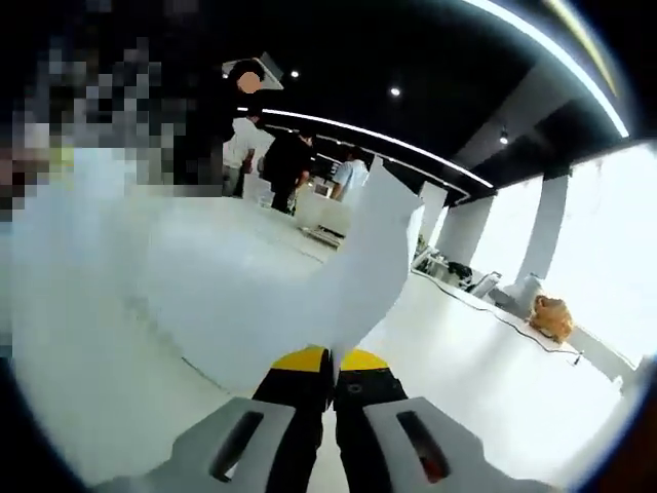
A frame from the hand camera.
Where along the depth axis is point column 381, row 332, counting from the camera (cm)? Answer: It's 26.2 cm away.
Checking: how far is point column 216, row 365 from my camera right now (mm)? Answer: I'd estimate 119 mm.
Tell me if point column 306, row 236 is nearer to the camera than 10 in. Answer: No.
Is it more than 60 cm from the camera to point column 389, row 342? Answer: No.
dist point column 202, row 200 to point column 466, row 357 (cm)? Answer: Roughly 82.8 cm in a straight line.
